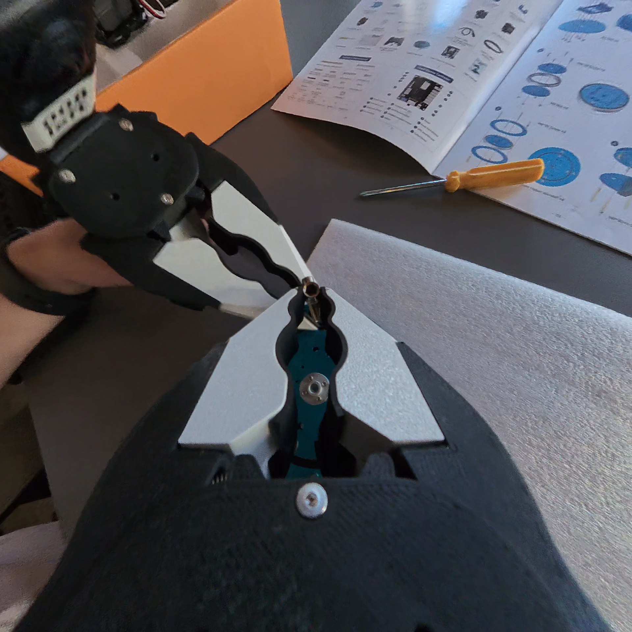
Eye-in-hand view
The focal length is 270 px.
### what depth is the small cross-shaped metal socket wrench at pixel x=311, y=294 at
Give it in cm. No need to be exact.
14 cm

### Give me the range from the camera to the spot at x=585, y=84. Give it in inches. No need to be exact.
9 in

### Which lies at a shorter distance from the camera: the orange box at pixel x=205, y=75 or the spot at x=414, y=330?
the spot at x=414, y=330

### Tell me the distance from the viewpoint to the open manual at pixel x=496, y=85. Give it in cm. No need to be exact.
26 cm

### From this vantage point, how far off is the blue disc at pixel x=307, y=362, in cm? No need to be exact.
18 cm

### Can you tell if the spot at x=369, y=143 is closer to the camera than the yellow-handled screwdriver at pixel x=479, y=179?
no

